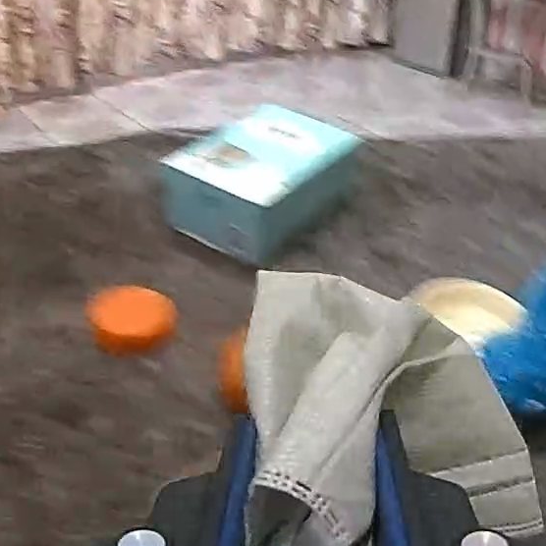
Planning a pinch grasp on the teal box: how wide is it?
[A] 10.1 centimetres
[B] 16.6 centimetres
[A]
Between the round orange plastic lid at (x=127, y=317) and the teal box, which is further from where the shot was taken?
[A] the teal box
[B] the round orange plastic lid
[A]
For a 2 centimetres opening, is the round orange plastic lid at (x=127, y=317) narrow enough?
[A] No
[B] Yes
[A]
